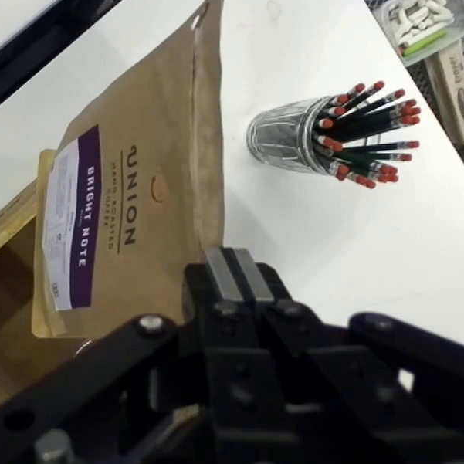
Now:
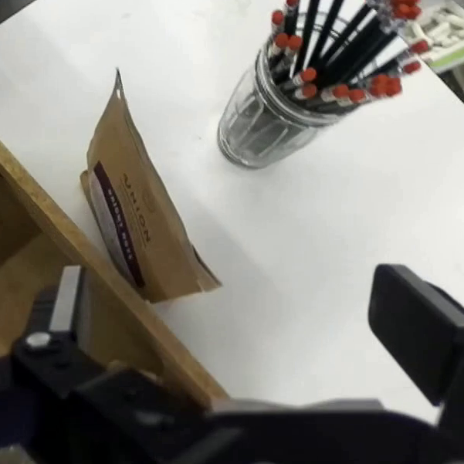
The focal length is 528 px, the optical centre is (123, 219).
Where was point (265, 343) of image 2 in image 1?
hidden
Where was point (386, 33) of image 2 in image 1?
[392, 119]
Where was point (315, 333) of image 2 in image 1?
[300, 277]
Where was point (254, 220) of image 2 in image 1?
[268, 200]
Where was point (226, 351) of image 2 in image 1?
hidden
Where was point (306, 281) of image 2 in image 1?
[299, 242]
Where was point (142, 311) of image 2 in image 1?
hidden
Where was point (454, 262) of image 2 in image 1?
[397, 224]
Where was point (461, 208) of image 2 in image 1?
[409, 185]
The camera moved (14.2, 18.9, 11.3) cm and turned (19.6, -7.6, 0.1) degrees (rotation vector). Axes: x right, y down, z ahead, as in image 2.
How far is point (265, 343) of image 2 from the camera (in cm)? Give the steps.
Match in image 1: hidden, so can't triangulate
Estimated depth ≈ 45.5 cm
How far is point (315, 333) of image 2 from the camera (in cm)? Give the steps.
Match in image 1: (300, 277)
Lens distortion: small
Without the rotation = (300, 277) rotated by (-19.6, 7.6, -0.1) degrees = (408, 485)
Disparity in y = 485 - 333 = 152 px
Pixels from centre = 485 - 219 = 266 px
Depth = (focal length · move down - pixels from centre · move ahead) / disparity = (528 · 18.9 - 266 · 11.3) / 152 = (9979.2 - 3005.8) / 152 = 6973.4 / 152 = 45.9 cm
